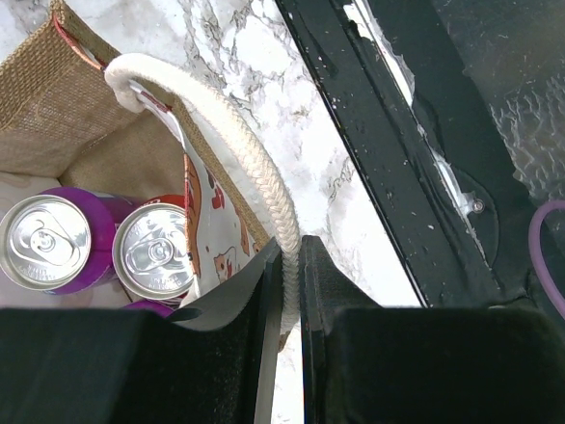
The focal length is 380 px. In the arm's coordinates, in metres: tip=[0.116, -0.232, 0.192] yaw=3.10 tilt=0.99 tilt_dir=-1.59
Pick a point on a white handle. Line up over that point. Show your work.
White handle: pixel (213, 106)
Going straight down, the gripper lands at: (293, 244)
Gap right in the image ~ -0.023 m
Gap up in the image ~ 0.043 m
Image right, in the arm's axes = (cos(yaw), sin(yaw)) = (cos(3.10), sin(3.10)) = (-0.999, 0.042)
Image up, in the arm's axes = (-sin(yaw), cos(yaw)) = (-0.042, -0.999)
Move = gap right * image right + gap up * image up = -0.023 * (-0.999, 0.042) + 0.043 * (-0.042, -0.999) = (0.021, -0.044) m
Target = tip + move = (0.116, -0.232) + (0.021, -0.044) = (0.137, -0.276) m
Distance to move = sqrt(0.021**2 + (-0.044)**2) = 0.049 m
Lined up before moving (within 0.02 m)? 0.049 >= 0.02, so no
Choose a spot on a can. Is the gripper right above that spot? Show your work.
Can: pixel (56, 233)
Going straight down, the gripper lands at: (293, 244)
Gap right in the image ~ -0.136 m
Gap up in the image ~ 0.005 m
Image right, in the arm's axes = (cos(yaw), sin(yaw)) = (cos(3.10), sin(3.10)) = (-0.999, 0.042)
Image up, in the arm's axes = (-sin(yaw), cos(yaw)) = (-0.042, -0.999)
Move = gap right * image right + gap up * image up = -0.136 * (-0.999, 0.042) + 0.005 * (-0.042, -0.999) = (0.136, -0.011) m
Target = tip + move = (0.116, -0.232) + (0.136, -0.011) = (0.252, -0.243) m
Distance to move = sqrt(0.136**2 + (-0.011)**2) = 0.136 m
Lined up (within 0.02 m)? 0.136 >= 0.02, so no
